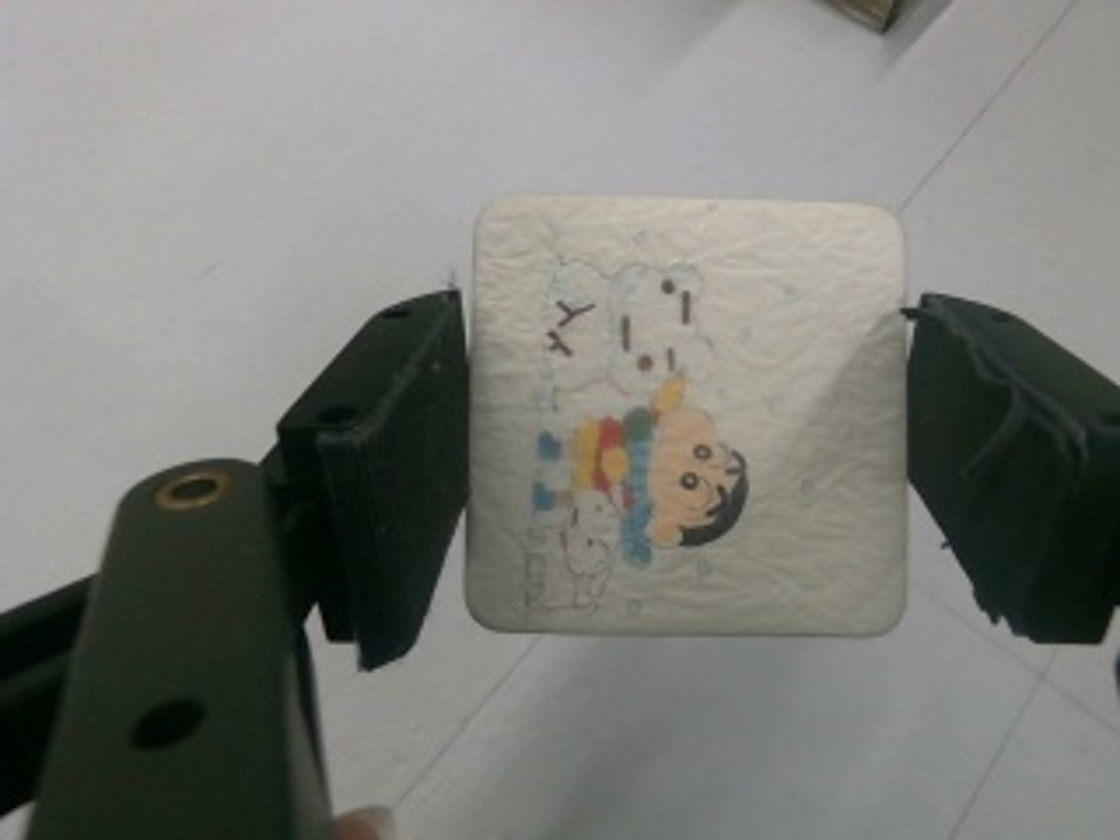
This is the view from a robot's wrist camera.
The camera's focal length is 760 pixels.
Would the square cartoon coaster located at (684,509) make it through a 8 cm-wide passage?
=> yes
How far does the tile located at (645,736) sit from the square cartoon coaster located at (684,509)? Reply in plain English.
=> roughly 7.9 cm
